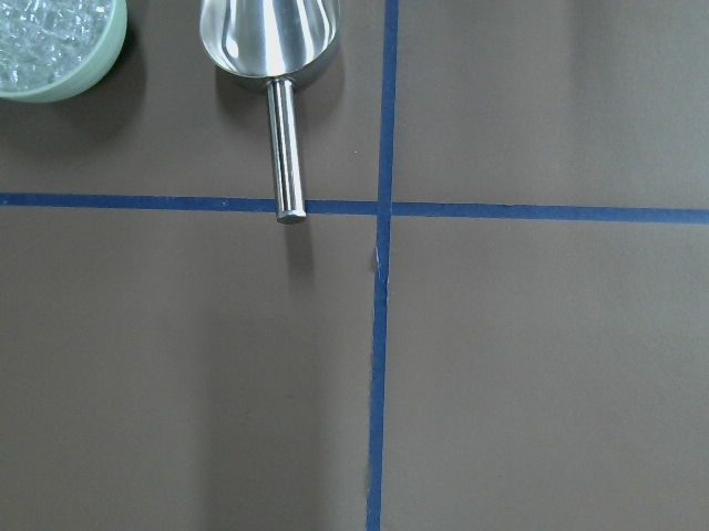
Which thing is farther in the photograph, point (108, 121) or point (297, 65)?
point (108, 121)

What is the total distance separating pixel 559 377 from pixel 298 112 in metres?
0.270

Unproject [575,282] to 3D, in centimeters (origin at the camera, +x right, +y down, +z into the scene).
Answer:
(15.6, 1.3, 36.5)

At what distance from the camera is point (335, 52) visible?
38.5 cm

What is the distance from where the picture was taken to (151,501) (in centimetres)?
36.9

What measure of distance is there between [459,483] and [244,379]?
16.9cm

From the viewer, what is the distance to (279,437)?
36.8 cm

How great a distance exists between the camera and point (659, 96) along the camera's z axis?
1.217 feet

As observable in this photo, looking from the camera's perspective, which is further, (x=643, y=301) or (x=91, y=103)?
(x=91, y=103)

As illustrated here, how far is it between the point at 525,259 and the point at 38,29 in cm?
38.2

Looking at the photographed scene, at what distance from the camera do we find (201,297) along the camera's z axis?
0.377m

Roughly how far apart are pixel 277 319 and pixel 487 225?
167mm

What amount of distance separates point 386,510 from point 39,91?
36.8 centimetres

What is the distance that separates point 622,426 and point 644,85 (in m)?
0.245

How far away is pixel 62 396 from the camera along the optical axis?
0.377m

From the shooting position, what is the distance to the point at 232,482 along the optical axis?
367 mm

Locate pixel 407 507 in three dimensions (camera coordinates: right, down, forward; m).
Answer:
(0.036, 0.171, 0.360)

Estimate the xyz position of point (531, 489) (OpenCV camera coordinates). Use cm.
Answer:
(12.2, 15.8, 35.7)

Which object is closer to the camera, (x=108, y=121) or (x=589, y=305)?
(x=589, y=305)

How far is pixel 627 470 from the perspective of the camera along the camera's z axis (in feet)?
1.164

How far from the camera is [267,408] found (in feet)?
1.212
